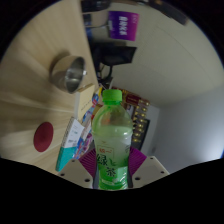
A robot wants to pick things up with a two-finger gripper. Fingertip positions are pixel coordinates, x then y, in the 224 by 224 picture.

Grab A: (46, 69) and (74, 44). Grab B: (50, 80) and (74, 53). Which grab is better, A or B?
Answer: B

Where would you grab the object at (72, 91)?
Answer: [[62, 92], [73, 54]]

